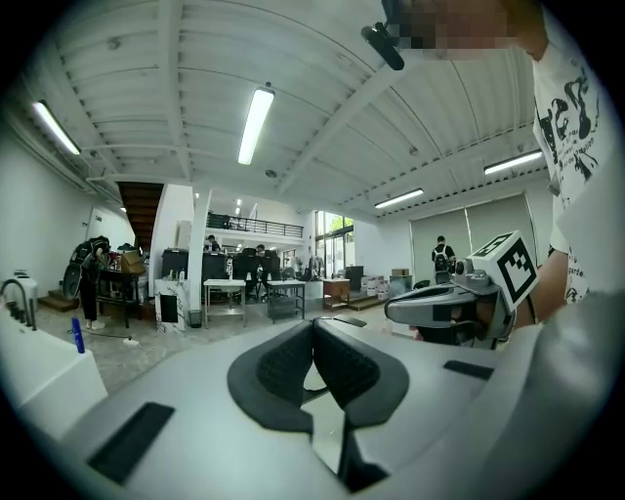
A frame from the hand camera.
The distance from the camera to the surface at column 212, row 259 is 2.8 m.
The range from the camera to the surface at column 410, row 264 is 4.6 m.
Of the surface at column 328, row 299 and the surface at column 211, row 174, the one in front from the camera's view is the surface at column 211, row 174.
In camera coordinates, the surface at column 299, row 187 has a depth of 3.6 m.
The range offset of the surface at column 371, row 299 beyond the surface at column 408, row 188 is 1.1 m.
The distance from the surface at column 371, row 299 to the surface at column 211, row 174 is 5.5 m.
